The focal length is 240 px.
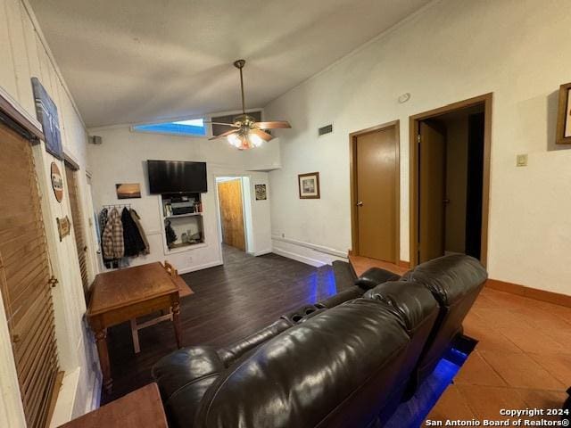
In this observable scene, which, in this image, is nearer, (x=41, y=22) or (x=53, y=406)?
(x=53, y=406)

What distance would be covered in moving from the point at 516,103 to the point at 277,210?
4169 mm

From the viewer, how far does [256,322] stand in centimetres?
274

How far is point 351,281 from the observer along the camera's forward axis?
2773mm

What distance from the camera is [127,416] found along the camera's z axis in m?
0.67

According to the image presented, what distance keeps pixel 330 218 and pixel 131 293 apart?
299 cm

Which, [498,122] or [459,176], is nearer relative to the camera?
[498,122]

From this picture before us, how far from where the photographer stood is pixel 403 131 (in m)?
2.86

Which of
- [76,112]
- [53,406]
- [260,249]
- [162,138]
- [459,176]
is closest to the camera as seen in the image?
[53,406]

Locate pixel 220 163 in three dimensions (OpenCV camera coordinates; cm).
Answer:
(-138, -108, 505)

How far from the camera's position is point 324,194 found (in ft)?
13.5

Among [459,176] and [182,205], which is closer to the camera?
[459,176]

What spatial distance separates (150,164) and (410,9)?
4.28m

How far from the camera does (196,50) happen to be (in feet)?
7.36

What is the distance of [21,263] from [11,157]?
0.46 m

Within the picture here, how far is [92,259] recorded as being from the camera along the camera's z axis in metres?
2.67

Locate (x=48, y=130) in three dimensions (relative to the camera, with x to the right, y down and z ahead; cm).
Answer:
(-137, -48, 137)

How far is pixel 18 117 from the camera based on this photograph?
0.99m

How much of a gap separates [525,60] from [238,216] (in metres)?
5.47

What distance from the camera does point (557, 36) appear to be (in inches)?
71.2

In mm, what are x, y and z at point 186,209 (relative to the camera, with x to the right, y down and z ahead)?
(-2004, -81, 4766)

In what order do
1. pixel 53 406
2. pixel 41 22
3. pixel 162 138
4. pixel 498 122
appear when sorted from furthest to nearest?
1. pixel 162 138
2. pixel 498 122
3. pixel 41 22
4. pixel 53 406

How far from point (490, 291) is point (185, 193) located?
4.74m
